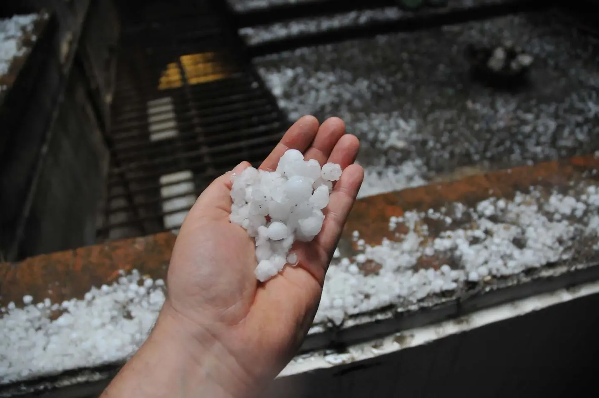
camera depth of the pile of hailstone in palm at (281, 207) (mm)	376
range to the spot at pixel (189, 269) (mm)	339
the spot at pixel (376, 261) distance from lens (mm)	408
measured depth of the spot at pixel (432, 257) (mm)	408
